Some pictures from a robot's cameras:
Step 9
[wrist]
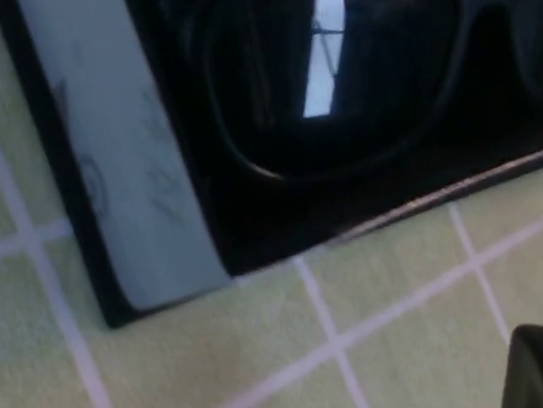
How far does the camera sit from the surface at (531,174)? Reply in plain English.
181 millimeters.
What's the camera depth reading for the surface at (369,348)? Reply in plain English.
Depth: 142 millimeters.
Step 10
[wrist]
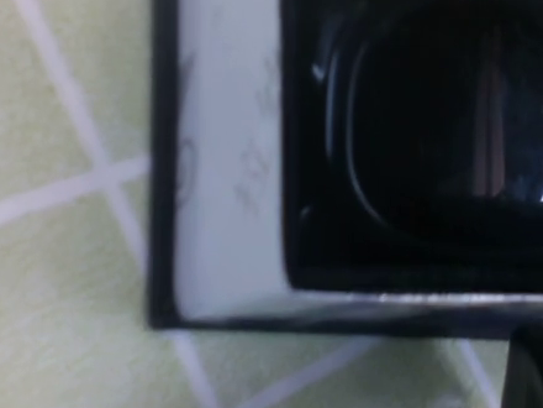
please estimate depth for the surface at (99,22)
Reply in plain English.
Around 120 millimeters.
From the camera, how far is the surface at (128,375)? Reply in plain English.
Around 109 millimeters.
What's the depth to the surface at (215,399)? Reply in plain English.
It's roughly 113 millimeters from the lens.
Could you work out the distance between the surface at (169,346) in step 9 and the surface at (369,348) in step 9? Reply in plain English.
Somewhere around 40 millimeters.
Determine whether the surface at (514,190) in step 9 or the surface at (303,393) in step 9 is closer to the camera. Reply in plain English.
The closer one is the surface at (303,393) in step 9.
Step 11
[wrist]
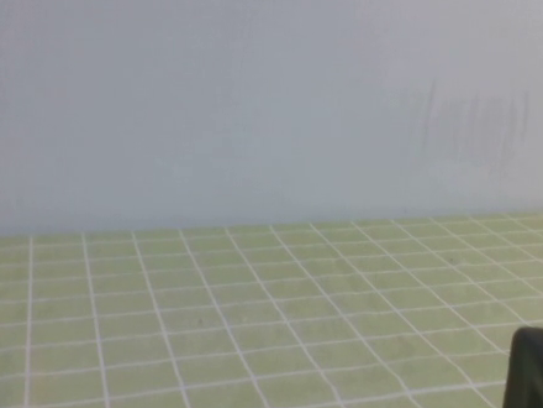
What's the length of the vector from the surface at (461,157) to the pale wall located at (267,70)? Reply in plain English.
Approximately 251 millimeters.
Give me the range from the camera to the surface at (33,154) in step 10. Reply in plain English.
Depth: 110 millimeters.
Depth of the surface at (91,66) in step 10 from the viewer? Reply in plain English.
Somewhere near 118 millimeters.
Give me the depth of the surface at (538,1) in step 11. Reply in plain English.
Around 789 millimeters.
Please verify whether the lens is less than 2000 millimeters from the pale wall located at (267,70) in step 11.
Yes.
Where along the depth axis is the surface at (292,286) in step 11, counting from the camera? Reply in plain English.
Close to 649 millimeters.
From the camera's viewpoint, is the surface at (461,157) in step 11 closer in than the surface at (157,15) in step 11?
No.
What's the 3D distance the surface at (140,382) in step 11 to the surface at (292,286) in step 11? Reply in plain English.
I'd say 193 millimeters.
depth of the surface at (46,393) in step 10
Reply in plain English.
The depth is 104 millimeters.
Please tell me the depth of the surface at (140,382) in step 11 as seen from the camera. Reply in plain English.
494 millimeters.
